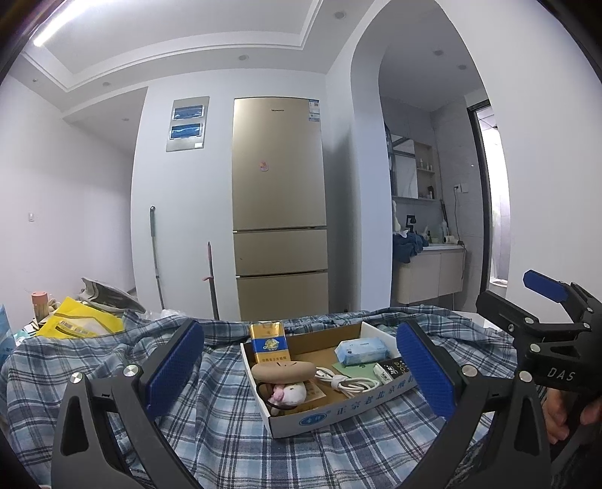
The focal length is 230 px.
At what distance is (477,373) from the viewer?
61mm

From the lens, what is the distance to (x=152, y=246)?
62.04 inches

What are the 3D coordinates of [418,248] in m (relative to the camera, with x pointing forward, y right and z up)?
(1.479, 0.827, 0.036)

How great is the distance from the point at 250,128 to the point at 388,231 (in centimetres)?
109.7

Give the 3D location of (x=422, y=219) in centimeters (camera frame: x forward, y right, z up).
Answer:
(200.8, 118.1, 33.4)

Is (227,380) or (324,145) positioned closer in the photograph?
(227,380)

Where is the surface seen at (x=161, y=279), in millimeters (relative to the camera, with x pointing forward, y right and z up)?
(1612, -1123, -207)

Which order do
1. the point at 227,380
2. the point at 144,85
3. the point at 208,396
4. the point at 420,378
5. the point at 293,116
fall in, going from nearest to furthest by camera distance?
the point at 420,378, the point at 208,396, the point at 227,380, the point at 293,116, the point at 144,85

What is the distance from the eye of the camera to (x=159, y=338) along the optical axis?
13.99 inches

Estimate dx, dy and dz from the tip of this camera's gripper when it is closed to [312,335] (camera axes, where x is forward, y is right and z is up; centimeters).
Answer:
(27.0, 2.2, -11.2)

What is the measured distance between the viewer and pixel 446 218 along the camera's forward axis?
204.7 centimetres

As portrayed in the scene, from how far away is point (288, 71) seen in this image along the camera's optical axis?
1658 mm

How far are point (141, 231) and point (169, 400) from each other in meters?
1.941

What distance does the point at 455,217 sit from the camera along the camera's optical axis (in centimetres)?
191.4

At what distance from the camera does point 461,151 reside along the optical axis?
170.2 cm

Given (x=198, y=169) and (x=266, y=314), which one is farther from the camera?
(x=198, y=169)

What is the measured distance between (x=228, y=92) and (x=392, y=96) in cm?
159.7

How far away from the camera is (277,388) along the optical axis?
9.09 inches

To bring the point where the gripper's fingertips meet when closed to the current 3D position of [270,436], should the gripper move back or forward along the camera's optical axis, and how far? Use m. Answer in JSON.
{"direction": "forward", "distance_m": 0.062}

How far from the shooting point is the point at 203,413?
21.5cm

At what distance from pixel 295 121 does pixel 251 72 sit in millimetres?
1029

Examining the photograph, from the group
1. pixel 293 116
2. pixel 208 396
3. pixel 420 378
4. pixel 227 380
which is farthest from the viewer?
pixel 293 116

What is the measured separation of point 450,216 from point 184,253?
2.483 meters

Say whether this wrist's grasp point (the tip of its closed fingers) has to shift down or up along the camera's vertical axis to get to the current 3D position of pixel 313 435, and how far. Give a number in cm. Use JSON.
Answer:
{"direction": "down", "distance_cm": 16.7}

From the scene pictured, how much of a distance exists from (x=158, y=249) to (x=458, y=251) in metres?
2.464

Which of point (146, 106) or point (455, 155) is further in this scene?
point (455, 155)

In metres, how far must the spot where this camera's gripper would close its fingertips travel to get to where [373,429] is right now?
0.200
